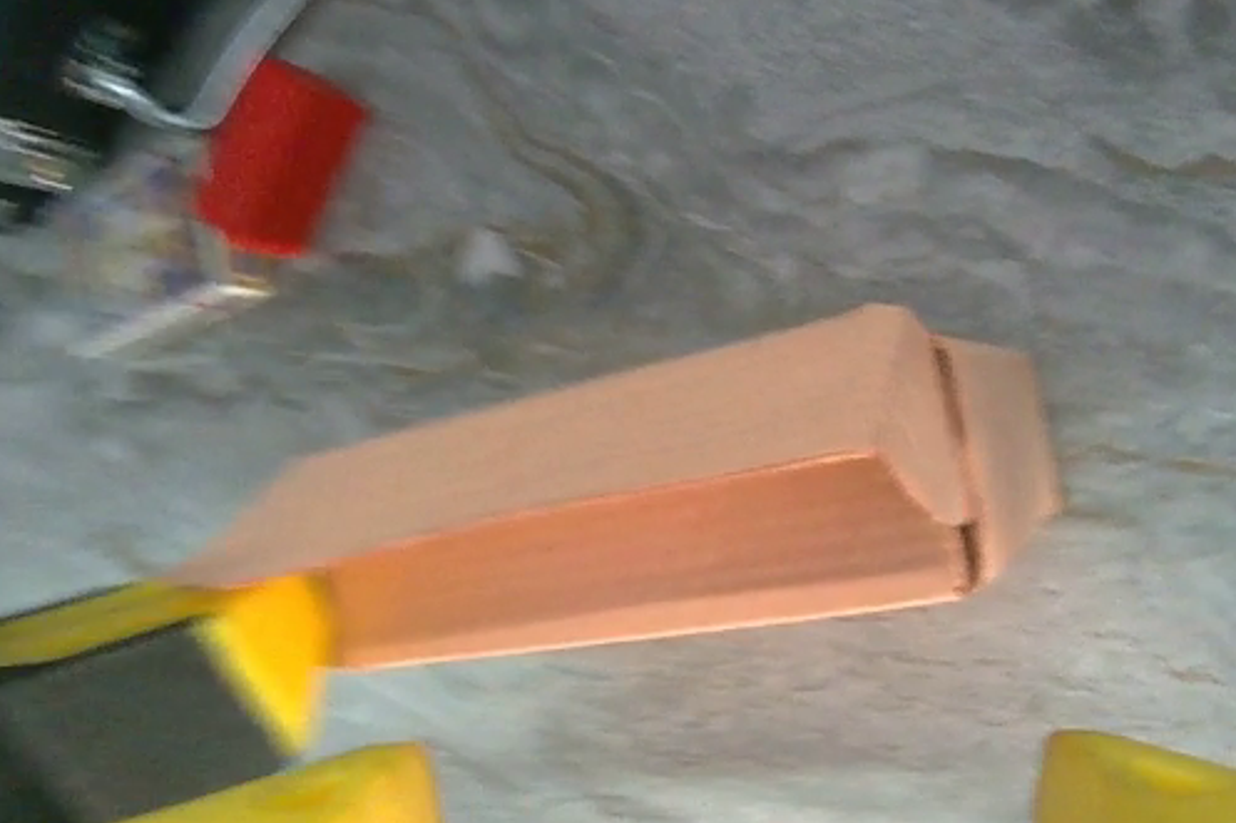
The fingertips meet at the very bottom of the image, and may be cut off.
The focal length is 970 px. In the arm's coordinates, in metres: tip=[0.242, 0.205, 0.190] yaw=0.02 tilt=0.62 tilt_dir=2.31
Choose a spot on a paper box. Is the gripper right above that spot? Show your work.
Paper box: pixel (913, 468)
Where the gripper would land: (1024, 557)
Offset right in the image: about 0.005 m (as if seen from straight overhead; perspective puts the point's pixel left of the landing spot)
Offset up in the image: about 0.029 m
Image right, in the arm's axes = (cos(yaw), sin(yaw)) = (cos(0.02), sin(0.02)) = (1.000, 0.020)
Image up, in the arm's axes = (-sin(yaw), cos(yaw)) = (-0.020, 1.000)
Move = offset right * image right + offset up * image up = 0.005 * (1.000, 0.020) + 0.029 * (-0.020, 1.000) = (0.004, 0.029) m
Goal = tip + move = (0.242, 0.205) + (0.004, 0.029) = (0.246, 0.234) m
Length of the move = sqrt(0.004^2 + 0.029^2) = 0.029 m
Lined up (within 0.02 m)? 0.029 >= 0.02, so no
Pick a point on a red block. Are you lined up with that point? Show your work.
Red block: pixel (284, 142)
Where the gripper would land: (1024, 557)
Offset right in the image: about -0.224 m
Offset up in the image: about 0.133 m
Image right, in the arm's axes = (cos(yaw), sin(yaw)) = (cos(0.02), sin(0.02)) = (1.000, 0.020)
Image up, in the arm's axes = (-sin(yaw), cos(yaw)) = (-0.020, 1.000)
Move = offset right * image right + offset up * image up = -0.224 * (1.000, 0.020) + 0.133 * (-0.020, 1.000) = (-0.227, 0.129) m
Goal = tip + move = (0.242, 0.205) + (-0.227, 0.129) = (0.015, 0.334) m
Length of the move = sqrt((-0.227)^2 + 0.129^2) = 0.261 m
Lined up (within 0.02 m)? 0.261 >= 0.02, so no
